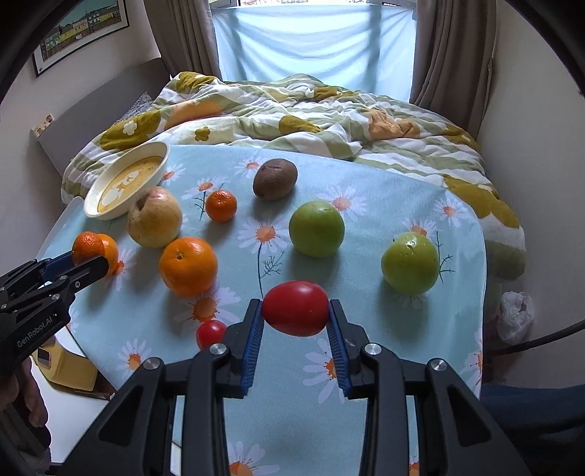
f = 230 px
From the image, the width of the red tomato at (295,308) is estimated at 3.4 centimetres.
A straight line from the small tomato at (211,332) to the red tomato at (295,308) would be 9.7 centimetres long.
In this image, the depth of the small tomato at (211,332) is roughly 16.2 centimetres.
